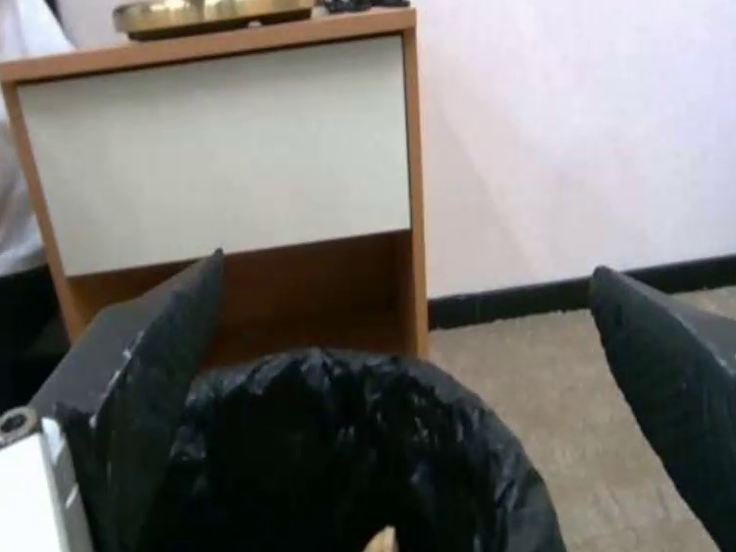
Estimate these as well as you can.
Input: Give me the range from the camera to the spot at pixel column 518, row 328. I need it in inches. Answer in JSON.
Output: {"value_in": 35.4}
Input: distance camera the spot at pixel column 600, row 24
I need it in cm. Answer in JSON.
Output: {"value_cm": 75.3}
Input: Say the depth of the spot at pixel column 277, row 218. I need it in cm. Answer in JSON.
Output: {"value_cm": 48.7}
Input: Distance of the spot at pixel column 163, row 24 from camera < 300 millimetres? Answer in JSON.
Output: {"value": false}
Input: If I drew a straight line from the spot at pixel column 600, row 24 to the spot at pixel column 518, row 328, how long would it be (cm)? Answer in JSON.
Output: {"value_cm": 40.8}
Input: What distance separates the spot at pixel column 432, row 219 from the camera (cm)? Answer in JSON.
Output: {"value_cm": 84.9}
